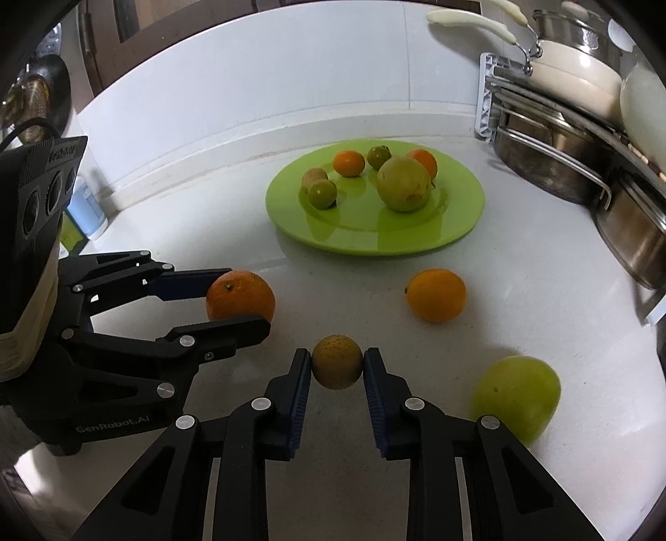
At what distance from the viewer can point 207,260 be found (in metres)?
0.224

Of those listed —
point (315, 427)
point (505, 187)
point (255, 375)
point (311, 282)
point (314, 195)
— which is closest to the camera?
point (315, 427)

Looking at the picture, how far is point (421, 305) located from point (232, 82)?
0.398 m

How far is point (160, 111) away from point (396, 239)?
425 mm

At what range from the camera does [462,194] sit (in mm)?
219

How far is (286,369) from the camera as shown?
15.0 cm

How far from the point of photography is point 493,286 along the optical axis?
0.553ft

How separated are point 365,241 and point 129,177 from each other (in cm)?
48.4

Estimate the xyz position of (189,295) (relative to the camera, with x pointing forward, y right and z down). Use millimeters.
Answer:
(142, -92, 6)

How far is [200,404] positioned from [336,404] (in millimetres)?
90

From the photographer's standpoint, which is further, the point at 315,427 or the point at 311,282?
the point at 311,282

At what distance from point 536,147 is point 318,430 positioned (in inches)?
13.17

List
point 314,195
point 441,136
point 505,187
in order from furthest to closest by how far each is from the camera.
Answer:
1. point 441,136
2. point 505,187
3. point 314,195

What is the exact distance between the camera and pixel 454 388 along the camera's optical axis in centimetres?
12.9

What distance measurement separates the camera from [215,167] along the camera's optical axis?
0.365 metres

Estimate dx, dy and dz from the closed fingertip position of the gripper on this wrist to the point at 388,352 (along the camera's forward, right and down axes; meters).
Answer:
(0.021, 0.031, 0.004)

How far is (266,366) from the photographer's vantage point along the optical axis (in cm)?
15.3

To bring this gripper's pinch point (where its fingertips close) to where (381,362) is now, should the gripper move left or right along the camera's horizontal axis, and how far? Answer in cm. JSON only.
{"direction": "right", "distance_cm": 1.8}

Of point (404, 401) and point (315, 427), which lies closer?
point (404, 401)

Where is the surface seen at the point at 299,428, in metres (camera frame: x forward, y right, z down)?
(0.078, -0.013, 0.049)

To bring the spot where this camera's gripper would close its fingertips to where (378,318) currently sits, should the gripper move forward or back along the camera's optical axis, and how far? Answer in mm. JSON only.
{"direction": "forward", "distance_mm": 36}

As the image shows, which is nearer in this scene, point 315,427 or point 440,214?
point 315,427

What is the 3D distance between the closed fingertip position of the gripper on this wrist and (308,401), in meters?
0.035

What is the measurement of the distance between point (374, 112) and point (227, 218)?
27.6 cm

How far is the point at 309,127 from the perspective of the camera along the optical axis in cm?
34.0

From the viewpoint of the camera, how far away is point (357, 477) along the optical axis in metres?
0.106

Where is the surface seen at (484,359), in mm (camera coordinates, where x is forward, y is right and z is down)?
(136, 92, 46)
